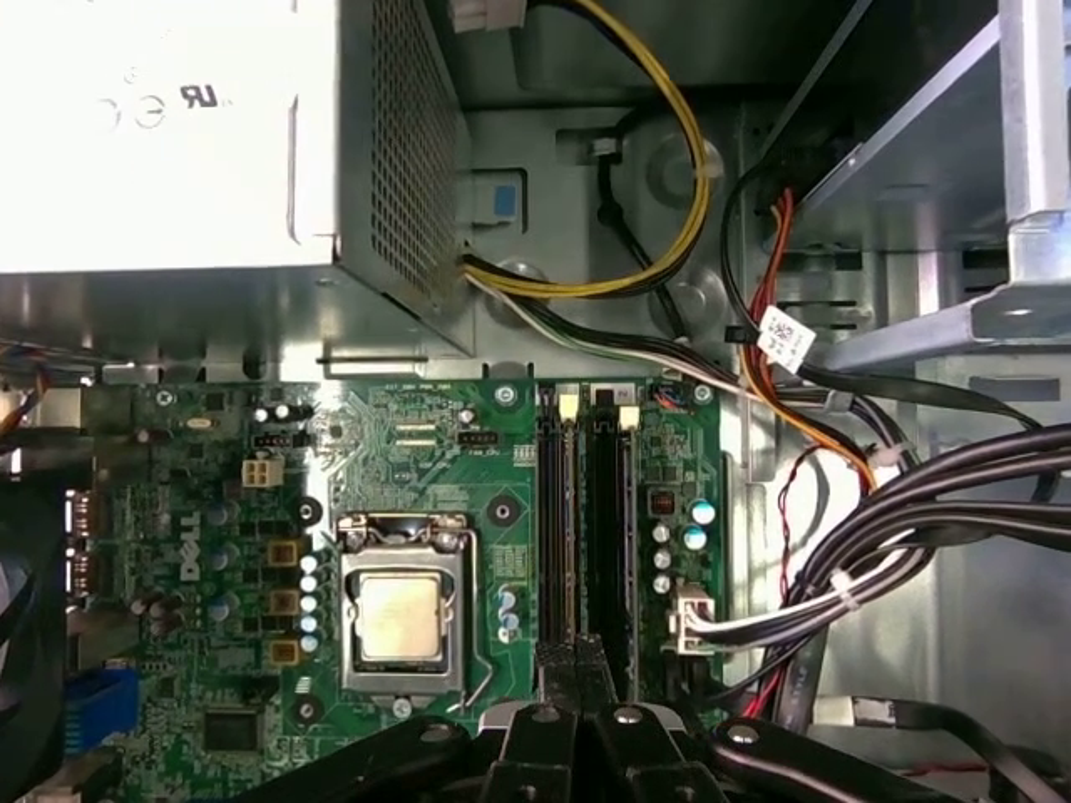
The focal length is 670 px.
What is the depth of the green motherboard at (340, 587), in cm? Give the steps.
Real size ≈ 24.0 cm
Edges: (84, 595), (721, 577)
Size in pixels = √((721 - 84)² + (595 - 577)²) = 637 px
Depth = focal length × real size / size in pixels = 670 × 24.0 / 637 = 25.2 cm
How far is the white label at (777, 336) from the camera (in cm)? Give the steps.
Real size ≈ 1.3 cm
Edges: (760, 327), (807, 352)
Size in pixels = √((807 - 760)² + (352 - 327)²) = 53 px
Depth = focal length × real size / size in pixels = 670 × 1.3 / 53 = 16.4 cm
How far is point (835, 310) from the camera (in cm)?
24.7
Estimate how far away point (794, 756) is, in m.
0.100
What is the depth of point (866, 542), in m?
0.179
